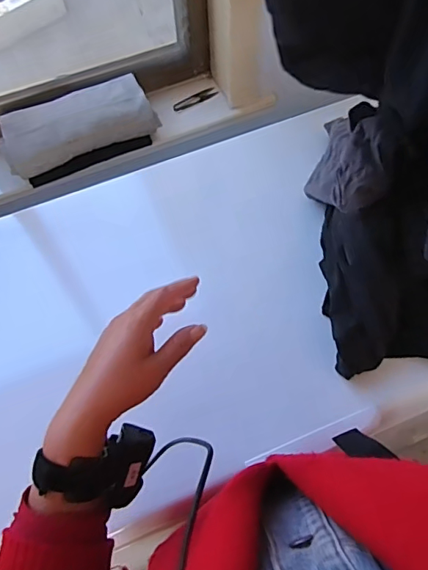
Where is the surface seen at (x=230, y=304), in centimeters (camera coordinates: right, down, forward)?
(5.8, 6.9, 170.5)

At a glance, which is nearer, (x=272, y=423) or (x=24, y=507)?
(x=24, y=507)

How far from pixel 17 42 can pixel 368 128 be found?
7.905ft

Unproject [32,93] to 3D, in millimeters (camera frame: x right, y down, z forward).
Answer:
(-359, -379, 1003)

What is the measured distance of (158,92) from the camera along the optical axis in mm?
1032

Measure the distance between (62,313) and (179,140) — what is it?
2.037 feet

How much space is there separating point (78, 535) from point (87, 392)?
11.1cm

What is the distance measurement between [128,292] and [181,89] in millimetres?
665

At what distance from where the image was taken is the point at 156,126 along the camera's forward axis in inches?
37.59

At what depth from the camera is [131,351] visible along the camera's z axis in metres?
0.426

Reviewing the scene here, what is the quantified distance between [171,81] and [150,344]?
0.771 metres

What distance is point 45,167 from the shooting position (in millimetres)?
902

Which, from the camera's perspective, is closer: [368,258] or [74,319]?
[368,258]

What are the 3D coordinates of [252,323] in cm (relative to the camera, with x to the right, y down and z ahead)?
(13.5, 13.6, 171.8)

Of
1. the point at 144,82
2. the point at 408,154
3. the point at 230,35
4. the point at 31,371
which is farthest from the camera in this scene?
the point at 31,371

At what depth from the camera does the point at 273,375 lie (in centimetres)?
172.8

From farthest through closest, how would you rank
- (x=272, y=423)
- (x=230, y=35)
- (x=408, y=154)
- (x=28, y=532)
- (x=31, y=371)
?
(x=272, y=423), (x=31, y=371), (x=230, y=35), (x=408, y=154), (x=28, y=532)

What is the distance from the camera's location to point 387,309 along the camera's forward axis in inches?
26.81

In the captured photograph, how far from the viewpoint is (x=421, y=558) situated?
0.206 meters

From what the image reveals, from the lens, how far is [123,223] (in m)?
1.469

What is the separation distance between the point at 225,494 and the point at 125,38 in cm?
275.1

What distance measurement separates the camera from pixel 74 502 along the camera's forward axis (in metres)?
0.391

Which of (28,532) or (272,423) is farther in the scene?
(272,423)
